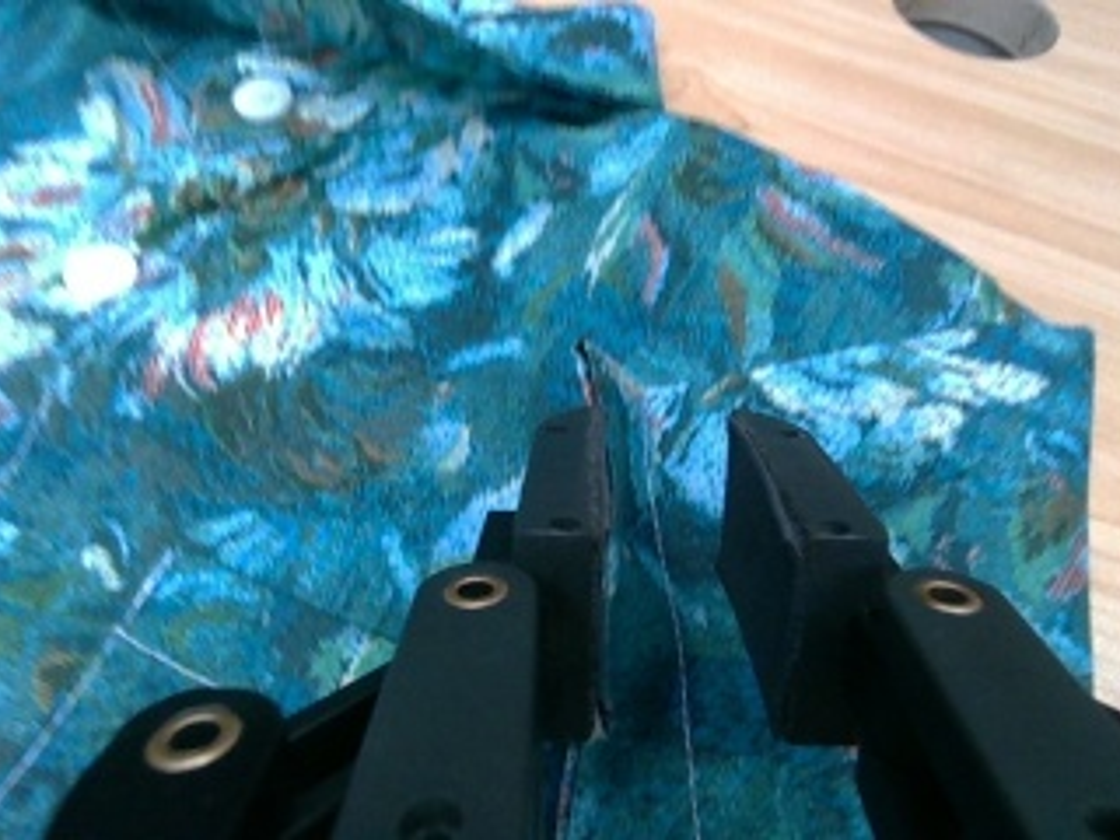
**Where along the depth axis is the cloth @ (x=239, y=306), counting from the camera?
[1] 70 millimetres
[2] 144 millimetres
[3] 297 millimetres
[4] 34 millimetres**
2

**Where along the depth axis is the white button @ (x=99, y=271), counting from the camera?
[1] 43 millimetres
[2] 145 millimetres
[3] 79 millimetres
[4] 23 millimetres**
2

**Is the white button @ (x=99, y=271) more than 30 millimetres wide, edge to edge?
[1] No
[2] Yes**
1

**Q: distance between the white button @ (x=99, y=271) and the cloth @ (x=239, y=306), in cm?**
2.9 centimetres

